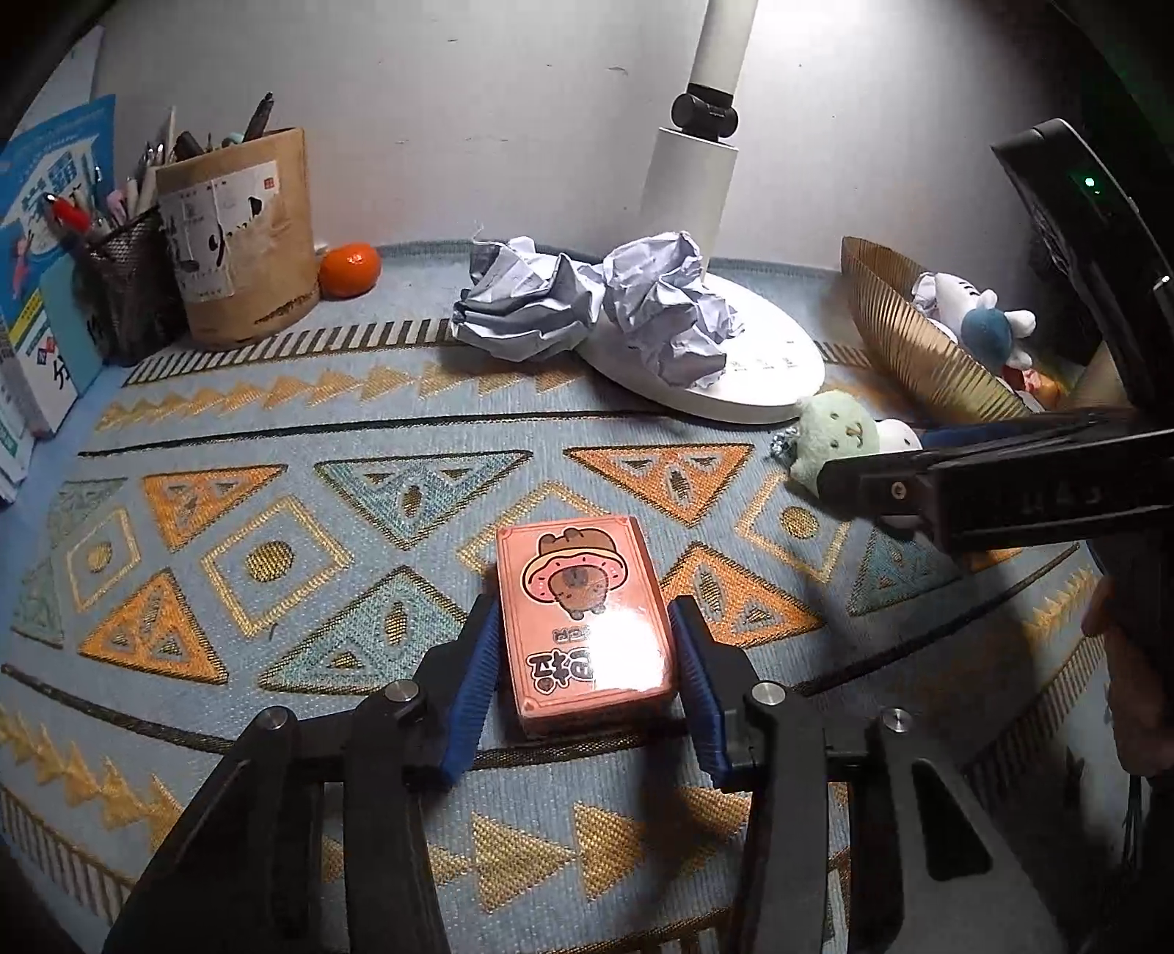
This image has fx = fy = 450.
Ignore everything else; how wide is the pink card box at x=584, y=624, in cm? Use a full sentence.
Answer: The real width of the pink card box at x=584, y=624 is roughly 4.1 centimetres.
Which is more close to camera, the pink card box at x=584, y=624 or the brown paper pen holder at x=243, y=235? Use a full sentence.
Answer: When the pink card box at x=584, y=624 and the brown paper pen holder at x=243, y=235 are compared by distance to the camera, the closer is the pink card box.
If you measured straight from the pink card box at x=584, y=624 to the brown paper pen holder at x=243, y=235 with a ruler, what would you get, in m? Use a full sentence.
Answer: The distance separating the pink card box at x=584, y=624 and the brown paper pen holder at x=243, y=235 is roughly 0.244 metres.
